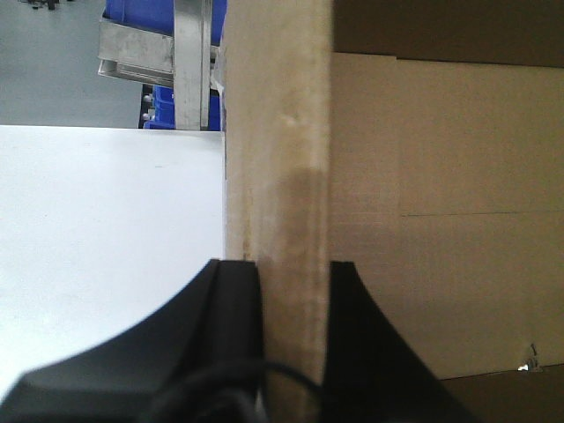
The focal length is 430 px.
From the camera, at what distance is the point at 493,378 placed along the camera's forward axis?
0.348 meters

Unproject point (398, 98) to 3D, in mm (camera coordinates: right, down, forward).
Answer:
(101, -74, 352)

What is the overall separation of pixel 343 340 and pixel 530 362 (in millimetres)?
361

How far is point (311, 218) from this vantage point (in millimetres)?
78

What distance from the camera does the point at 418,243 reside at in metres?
0.349

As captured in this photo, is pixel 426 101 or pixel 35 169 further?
pixel 35 169

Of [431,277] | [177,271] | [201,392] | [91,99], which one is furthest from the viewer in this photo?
[91,99]

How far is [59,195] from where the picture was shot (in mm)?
682

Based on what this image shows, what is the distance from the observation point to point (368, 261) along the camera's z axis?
0.341 meters

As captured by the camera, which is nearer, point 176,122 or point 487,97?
point 487,97

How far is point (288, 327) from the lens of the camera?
81 mm

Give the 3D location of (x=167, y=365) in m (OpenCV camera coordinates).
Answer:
(-0.016, 0.026, 0.065)

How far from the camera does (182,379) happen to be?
0.065m

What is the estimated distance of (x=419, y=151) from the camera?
13.93 inches

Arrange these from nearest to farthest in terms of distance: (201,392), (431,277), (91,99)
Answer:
(201,392)
(431,277)
(91,99)

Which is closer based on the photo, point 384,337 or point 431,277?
point 384,337

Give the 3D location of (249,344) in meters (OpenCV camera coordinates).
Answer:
(-0.004, 0.029, 0.083)

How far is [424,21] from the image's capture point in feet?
1.012

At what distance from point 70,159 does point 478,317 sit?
2.222 feet

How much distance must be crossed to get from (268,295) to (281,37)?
5.6 centimetres

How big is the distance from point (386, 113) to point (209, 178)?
1.490 feet

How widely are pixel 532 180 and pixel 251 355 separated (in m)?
0.374

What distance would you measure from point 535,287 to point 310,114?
37.0cm
